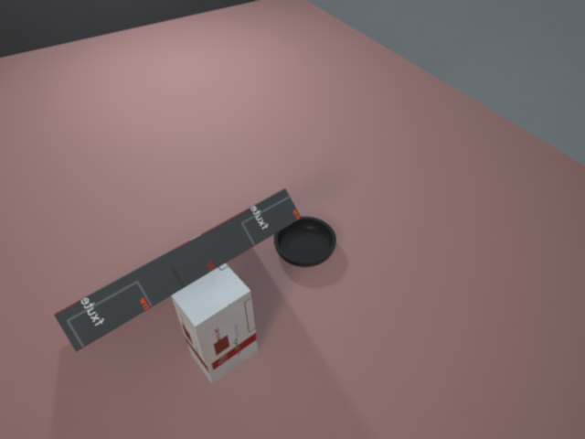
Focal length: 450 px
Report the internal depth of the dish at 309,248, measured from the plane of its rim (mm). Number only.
10
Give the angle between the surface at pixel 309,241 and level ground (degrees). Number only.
0
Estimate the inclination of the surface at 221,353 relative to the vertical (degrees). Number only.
0
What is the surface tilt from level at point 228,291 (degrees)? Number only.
0
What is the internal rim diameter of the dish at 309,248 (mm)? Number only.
55
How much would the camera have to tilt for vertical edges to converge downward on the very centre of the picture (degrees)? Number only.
45
